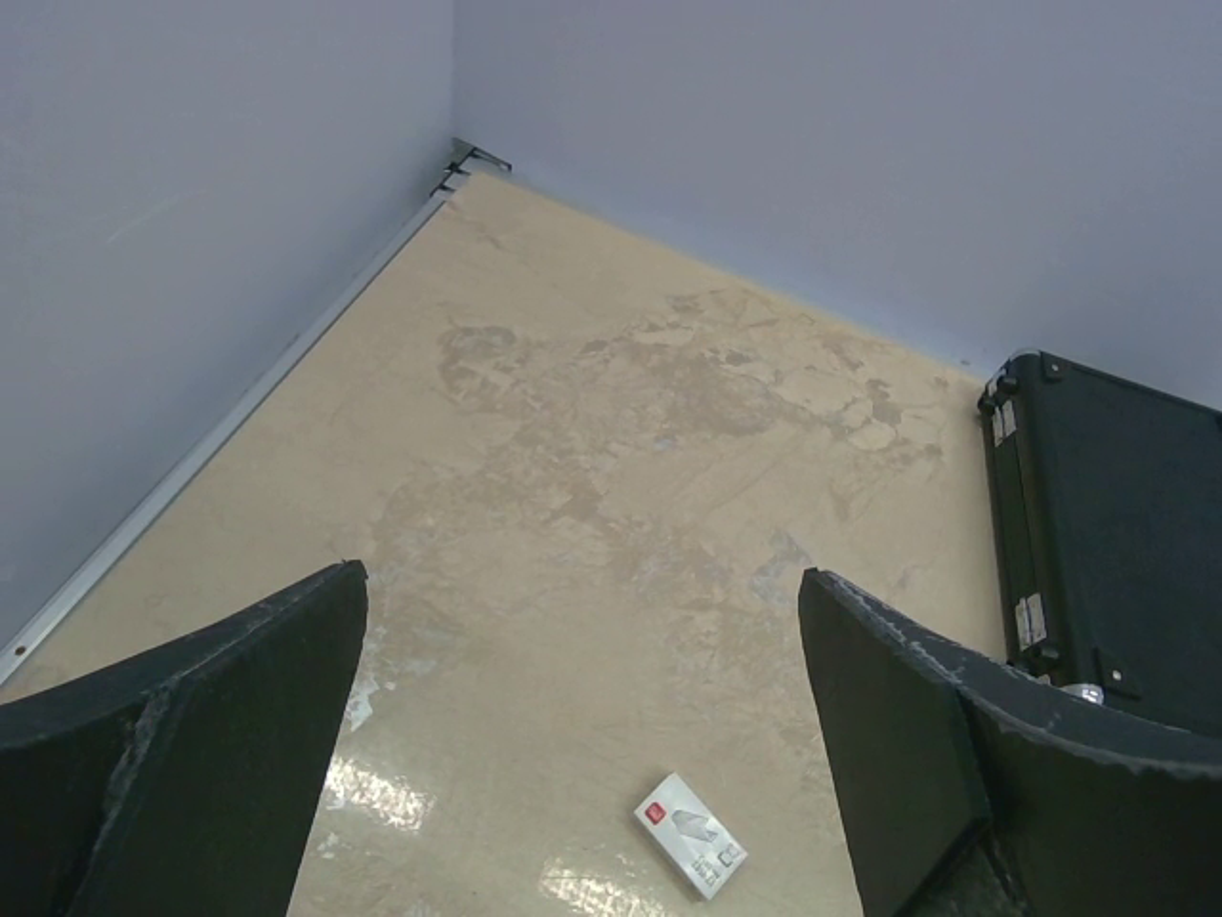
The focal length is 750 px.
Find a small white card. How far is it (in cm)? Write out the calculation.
Location: (680, 822)
Endpoints: (653, 793), (727, 877)
Span in pixels = √((727 - 653)² + (877 - 793)²) = 112 px
Physical span ≈ 5.3 cm
Depth = focal length × physical span / span in pixels = 750 × 5.3 / 112 = 35.5 cm
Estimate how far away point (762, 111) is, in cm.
57.0
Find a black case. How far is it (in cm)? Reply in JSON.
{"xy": [1104, 467], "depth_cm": 51.7}
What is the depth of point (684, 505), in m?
0.500
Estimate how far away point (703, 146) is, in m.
0.605
